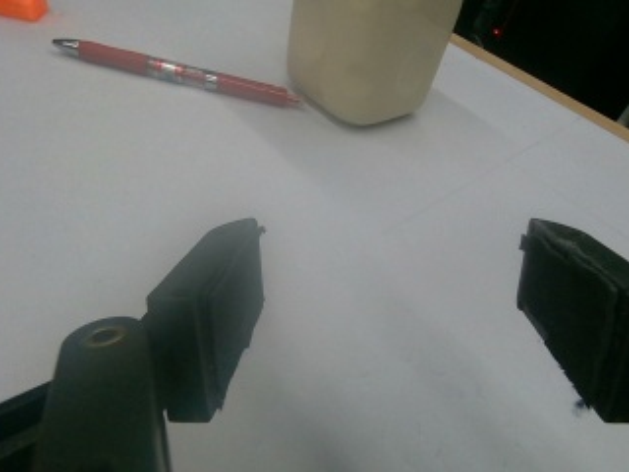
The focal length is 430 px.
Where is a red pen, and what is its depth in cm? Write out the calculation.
Location: (177, 71)
Edge pixels: (51, 43), (298, 102)
Size in pixels = sqrt((298 - 51)**2 + (102 - 43)**2) = 254 px
Actual size ~ 14.6 cm
Distance = focal length * actual size / size in pixels = 430 * 14.6 / 254 = 24.7 cm
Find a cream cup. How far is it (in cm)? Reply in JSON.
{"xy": [370, 54], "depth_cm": 23.4}
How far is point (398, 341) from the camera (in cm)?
16.7
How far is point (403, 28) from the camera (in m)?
0.229
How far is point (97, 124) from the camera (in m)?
0.216
